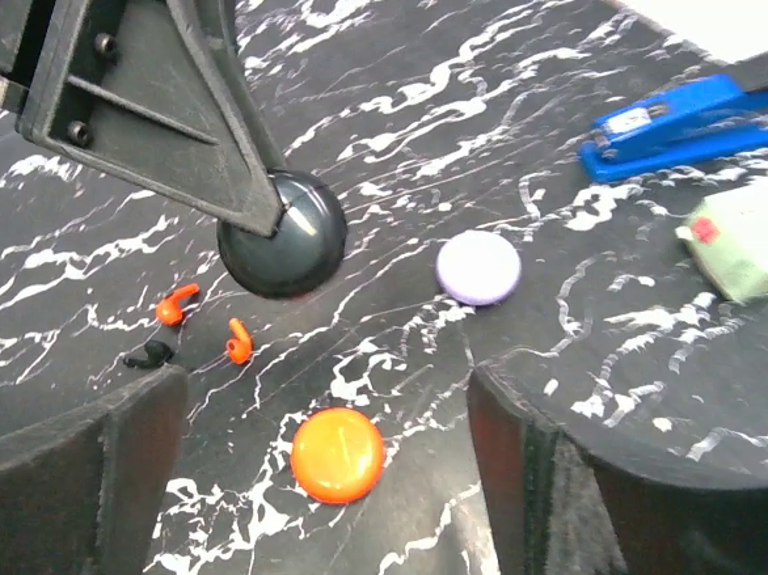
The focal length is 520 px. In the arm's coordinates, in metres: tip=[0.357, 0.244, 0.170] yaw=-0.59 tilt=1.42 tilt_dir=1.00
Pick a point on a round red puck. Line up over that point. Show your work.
Round red puck: at (338, 453)
Where the gripper would land: (365, 481)
Offset right in the image ~ -0.013 m
Offset up in the image ~ 0.014 m
Image right, in the arm's axes = (cos(yaw), sin(yaw)) = (cos(-0.59), sin(-0.59)) = (0.831, -0.556)
Image up, in the arm's axes = (-sin(yaw), cos(yaw)) = (0.556, 0.831)
Move = offset right * image right + offset up * image up = -0.013 * (0.831, -0.556) + 0.014 * (0.556, 0.831) = (-0.003, 0.019) m
Goal = tip + move = (0.357, 0.244) + (-0.003, 0.019) = (0.354, 0.263) m
Distance to move = sqrt((-0.003)**2 + 0.019**2) = 0.019 m
Lined up before moving (within 0.02 m)? 0.019 < 0.02, so yes
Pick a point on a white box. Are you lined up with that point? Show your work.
White box: at (735, 239)
Where the gripper would land: (365, 481)
Offset right in the image ~ 0.211 m
Offset up in the image ~ 0.117 m
Image right, in the arm's axes = (cos(yaw), sin(yaw)) = (cos(-0.59), sin(-0.59)) = (0.831, -0.556)
Image up, in the arm's axes = (-sin(yaw), cos(yaw)) = (0.556, 0.831)
Move = offset right * image right + offset up * image up = 0.211 * (0.831, -0.556) + 0.117 * (0.556, 0.831) = (0.240, -0.020) m
Goal = tip + move = (0.357, 0.244) + (0.240, -0.020) = (0.597, 0.224) m
Distance to move = sqrt(0.240**2 + (-0.020)**2) = 0.241 m
Lined up (within 0.02 m)? 0.241 >= 0.02, so no
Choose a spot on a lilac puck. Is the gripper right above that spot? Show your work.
Lilac puck: at (480, 269)
Where the gripper would land: (365, 481)
Offset right in the image ~ 0.072 m
Offset up in the image ~ 0.121 m
Image right, in the arm's axes = (cos(yaw), sin(yaw)) = (cos(-0.59), sin(-0.59)) = (0.831, -0.556)
Image up, in the arm's axes = (-sin(yaw), cos(yaw)) = (0.556, 0.831)
Move = offset right * image right + offset up * image up = 0.072 * (0.831, -0.556) + 0.121 * (0.556, 0.831) = (0.127, 0.061) m
Goal = tip + move = (0.357, 0.244) + (0.127, 0.061) = (0.484, 0.305) m
Distance to move = sqrt(0.127**2 + 0.061**2) = 0.141 m
Lined up (within 0.02 m)? 0.141 >= 0.02, so no
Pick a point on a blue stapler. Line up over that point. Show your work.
Blue stapler: at (670, 126)
Where the gripper would land: (365, 481)
Offset right in the image ~ 0.203 m
Offset up in the image ~ 0.208 m
Image right, in the arm's axes = (cos(yaw), sin(yaw)) = (cos(-0.59), sin(-0.59)) = (0.831, -0.556)
Image up, in the arm's axes = (-sin(yaw), cos(yaw)) = (0.556, 0.831)
Move = offset right * image right + offset up * image up = 0.203 * (0.831, -0.556) + 0.208 * (0.556, 0.831) = (0.284, 0.060) m
Goal = tip + move = (0.357, 0.244) + (0.284, 0.060) = (0.641, 0.304) m
Distance to move = sqrt(0.284**2 + 0.060**2) = 0.290 m
Lined up before moving (within 0.02 m)? 0.290 >= 0.02, so no
